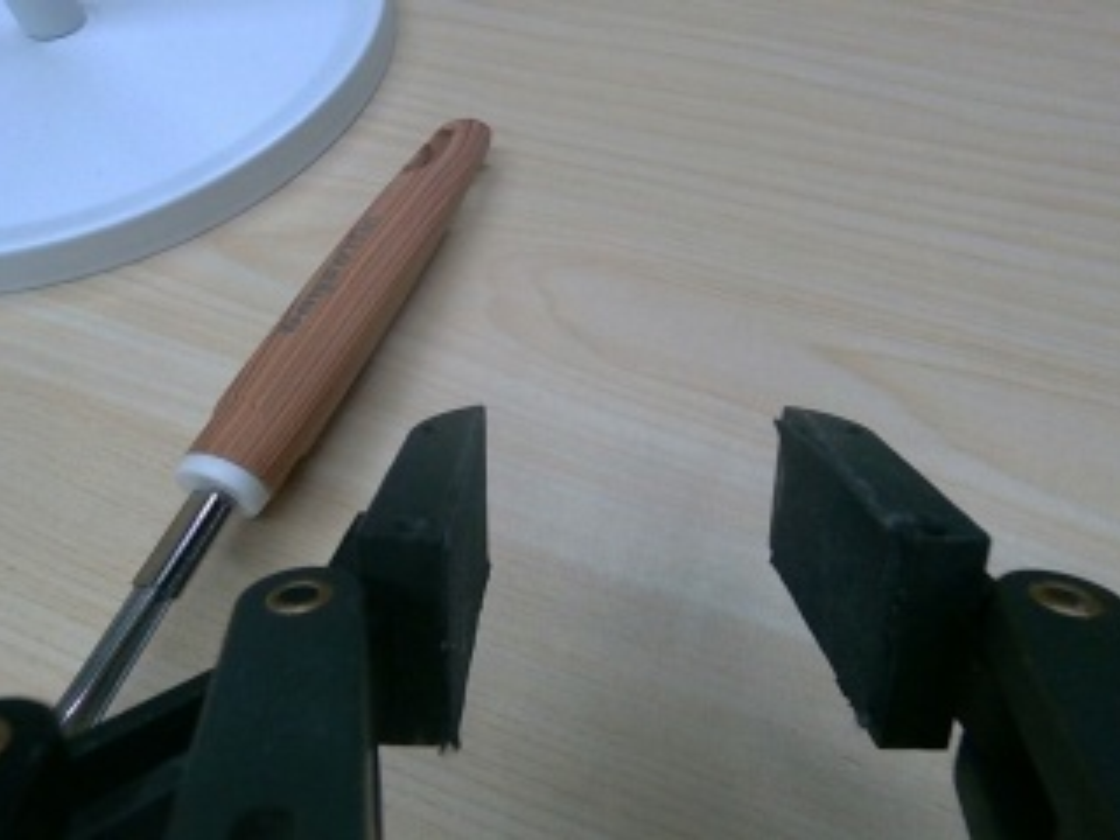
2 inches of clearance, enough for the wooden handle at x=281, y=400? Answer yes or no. yes
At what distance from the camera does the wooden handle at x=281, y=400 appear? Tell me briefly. 5.9 inches, roughly.
